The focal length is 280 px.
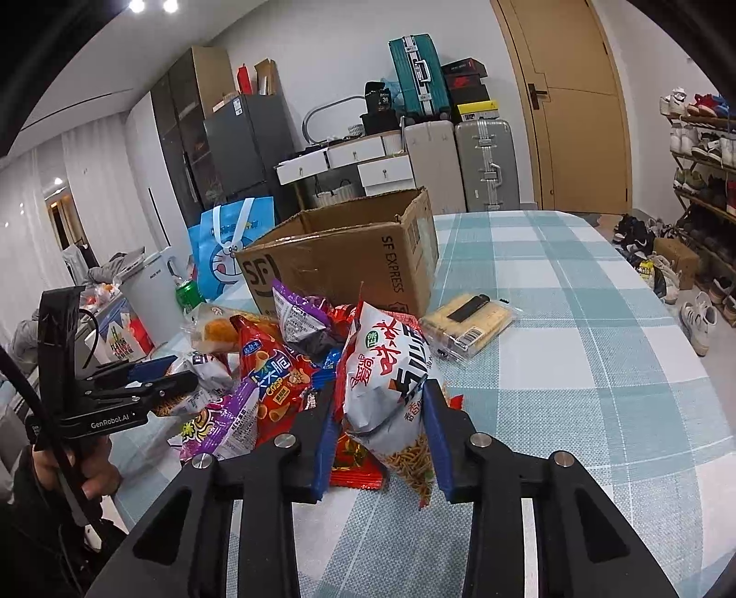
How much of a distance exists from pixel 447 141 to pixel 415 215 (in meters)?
1.706

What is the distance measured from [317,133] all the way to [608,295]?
2.656 meters

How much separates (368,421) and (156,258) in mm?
748

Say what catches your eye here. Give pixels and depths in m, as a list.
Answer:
- wafer pack (469, 318): 0.233 m

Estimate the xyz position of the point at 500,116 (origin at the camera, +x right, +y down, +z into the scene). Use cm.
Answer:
(99.4, -169.6, 176.8)

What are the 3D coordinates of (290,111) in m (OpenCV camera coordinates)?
(-0.885, -2.010, 2.093)

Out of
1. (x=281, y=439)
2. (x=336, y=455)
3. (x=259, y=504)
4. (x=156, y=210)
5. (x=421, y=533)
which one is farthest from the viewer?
(x=156, y=210)

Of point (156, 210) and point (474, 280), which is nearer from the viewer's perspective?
point (474, 280)

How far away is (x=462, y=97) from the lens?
56.69 inches

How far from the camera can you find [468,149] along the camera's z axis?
152.4 cm

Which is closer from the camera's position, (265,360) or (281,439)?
(281,439)

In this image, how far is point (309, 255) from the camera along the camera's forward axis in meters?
0.246

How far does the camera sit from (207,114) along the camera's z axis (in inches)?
69.07

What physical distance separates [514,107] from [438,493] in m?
2.659

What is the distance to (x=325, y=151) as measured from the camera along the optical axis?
5.778 feet

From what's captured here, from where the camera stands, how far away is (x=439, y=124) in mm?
1486

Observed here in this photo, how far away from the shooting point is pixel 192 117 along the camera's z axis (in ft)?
6.007

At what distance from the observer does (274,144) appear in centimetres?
204.7
